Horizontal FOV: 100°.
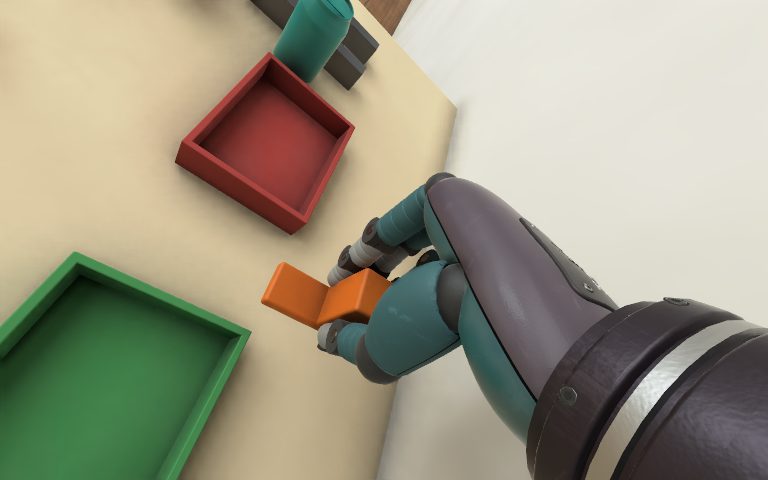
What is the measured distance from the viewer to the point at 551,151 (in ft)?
1.029

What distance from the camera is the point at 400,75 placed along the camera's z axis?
472mm

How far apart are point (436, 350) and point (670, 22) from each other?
378mm

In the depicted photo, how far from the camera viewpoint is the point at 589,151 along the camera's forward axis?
27.7 cm

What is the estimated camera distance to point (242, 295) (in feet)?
0.779

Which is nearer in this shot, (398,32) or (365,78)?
(365,78)

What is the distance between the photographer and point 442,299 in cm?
9.8

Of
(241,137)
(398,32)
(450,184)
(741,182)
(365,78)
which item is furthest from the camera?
(398,32)

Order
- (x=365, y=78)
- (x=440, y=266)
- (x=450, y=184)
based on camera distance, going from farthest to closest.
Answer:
(x=365, y=78) → (x=450, y=184) → (x=440, y=266)

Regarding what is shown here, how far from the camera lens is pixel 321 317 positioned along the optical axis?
181mm

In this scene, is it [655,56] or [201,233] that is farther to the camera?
[655,56]

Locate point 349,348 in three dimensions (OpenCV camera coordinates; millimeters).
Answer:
(-15, 47, 139)

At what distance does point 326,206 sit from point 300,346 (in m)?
0.130

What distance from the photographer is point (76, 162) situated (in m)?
0.200

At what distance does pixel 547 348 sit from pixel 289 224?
22.7 cm

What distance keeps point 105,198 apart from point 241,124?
11.5cm

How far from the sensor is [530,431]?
0.068 metres

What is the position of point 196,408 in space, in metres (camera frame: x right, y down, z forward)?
(-0.109, 0.098, 0.188)

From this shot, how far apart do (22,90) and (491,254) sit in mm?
284

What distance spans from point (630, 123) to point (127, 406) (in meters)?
0.395

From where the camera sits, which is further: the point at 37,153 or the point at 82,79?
the point at 82,79

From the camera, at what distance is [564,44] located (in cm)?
40.4

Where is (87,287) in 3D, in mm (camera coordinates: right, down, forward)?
(-167, 27, 182)
